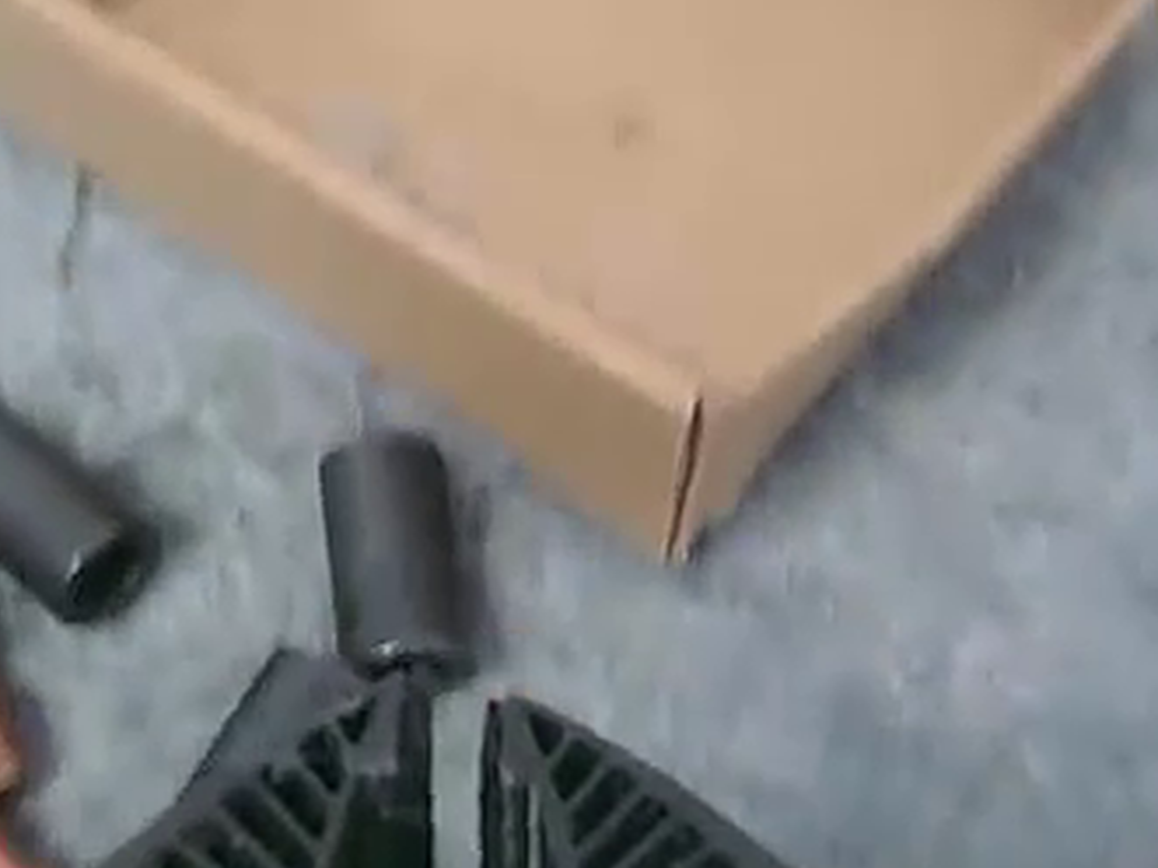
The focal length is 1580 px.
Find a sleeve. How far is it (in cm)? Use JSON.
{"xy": [393, 554], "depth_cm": 21.8}
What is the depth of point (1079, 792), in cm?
20.2
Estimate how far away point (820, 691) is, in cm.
21.0
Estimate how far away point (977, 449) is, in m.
0.23
